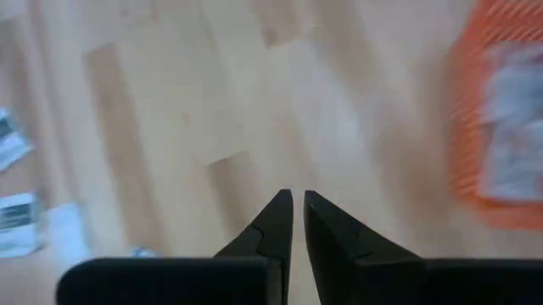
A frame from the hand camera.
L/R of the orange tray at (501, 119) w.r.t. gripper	Right
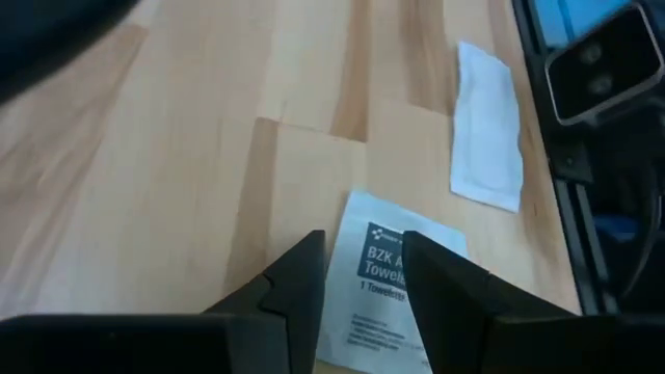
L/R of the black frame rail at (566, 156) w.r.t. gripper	Right
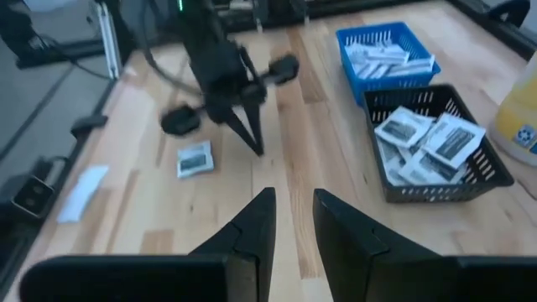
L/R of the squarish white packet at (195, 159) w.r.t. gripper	Left
